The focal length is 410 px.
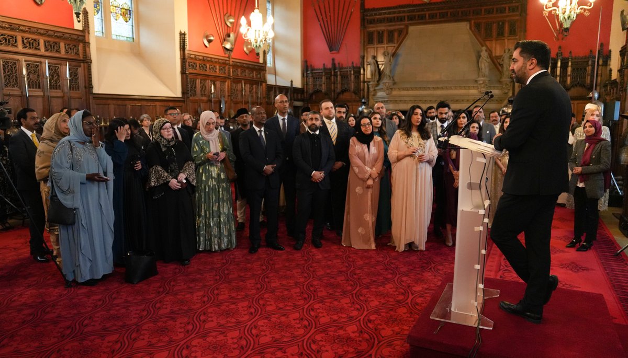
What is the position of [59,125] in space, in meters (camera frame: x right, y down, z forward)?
(-2.47, -0.52, 3.95)

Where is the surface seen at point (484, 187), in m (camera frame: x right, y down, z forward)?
(1.05, 0.05, 2.51)

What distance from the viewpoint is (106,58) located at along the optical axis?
9.55 meters

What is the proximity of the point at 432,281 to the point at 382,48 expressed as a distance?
438 inches

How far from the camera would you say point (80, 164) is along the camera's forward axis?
3.56 m

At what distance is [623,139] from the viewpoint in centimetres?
538

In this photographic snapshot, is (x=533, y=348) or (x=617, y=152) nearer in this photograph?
(x=533, y=348)

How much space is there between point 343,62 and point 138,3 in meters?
6.66

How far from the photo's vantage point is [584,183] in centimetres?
445

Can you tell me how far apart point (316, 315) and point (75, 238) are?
2.22 metres

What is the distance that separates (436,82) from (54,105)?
9.94 meters

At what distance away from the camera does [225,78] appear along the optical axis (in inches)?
465

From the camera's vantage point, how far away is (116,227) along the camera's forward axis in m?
4.09

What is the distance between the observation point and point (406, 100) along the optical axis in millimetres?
12625

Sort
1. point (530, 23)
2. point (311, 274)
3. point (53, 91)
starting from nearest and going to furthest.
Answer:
point (311, 274) → point (53, 91) → point (530, 23)

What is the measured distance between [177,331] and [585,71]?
12058 millimetres

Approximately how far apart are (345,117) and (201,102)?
5.63m

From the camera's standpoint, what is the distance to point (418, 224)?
4543 millimetres

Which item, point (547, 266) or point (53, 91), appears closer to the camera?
point (547, 266)

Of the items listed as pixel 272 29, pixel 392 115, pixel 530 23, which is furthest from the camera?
pixel 272 29

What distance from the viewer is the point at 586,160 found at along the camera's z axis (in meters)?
4.48

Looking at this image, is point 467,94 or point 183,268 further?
point 467,94

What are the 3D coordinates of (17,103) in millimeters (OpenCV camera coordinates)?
(-5451, -1383, 7473)
